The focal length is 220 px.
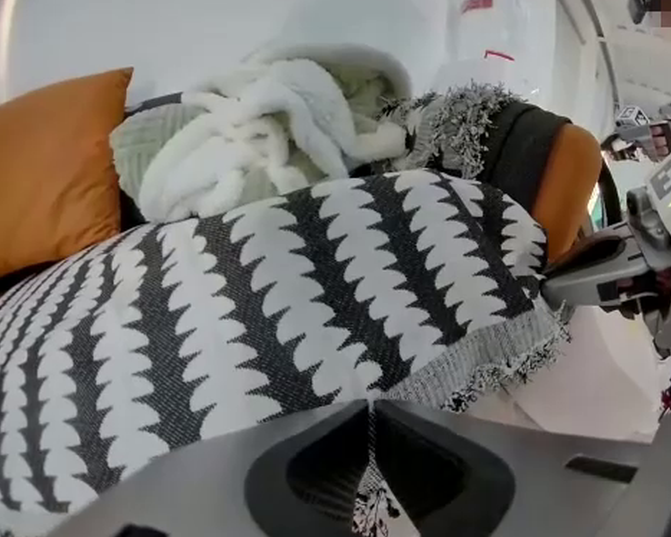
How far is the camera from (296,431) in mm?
74

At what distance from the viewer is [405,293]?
14.5 cm

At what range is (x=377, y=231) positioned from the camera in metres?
0.164

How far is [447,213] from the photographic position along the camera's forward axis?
170 mm

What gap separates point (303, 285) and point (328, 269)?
0.066 feet

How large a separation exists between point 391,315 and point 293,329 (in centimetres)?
6.4

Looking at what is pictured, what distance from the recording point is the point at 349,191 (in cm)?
17.4

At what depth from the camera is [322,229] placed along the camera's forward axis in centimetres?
16.1

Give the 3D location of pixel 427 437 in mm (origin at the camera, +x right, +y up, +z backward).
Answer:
(33, -62, -61)

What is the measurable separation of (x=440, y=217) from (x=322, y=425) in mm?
171

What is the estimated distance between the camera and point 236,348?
0.418ft

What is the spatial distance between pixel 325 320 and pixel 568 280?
0.206m

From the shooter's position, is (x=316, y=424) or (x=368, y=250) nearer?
(x=316, y=424)

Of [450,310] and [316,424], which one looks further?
[450,310]

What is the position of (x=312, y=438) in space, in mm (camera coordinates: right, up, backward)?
(-11, -63, -68)

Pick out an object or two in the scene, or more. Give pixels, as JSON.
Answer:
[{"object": "white fluffy throw", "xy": [250, 129]}, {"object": "orange cushion", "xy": [29, 180]}]

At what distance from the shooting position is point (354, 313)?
5.43 inches

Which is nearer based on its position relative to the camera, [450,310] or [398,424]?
[398,424]
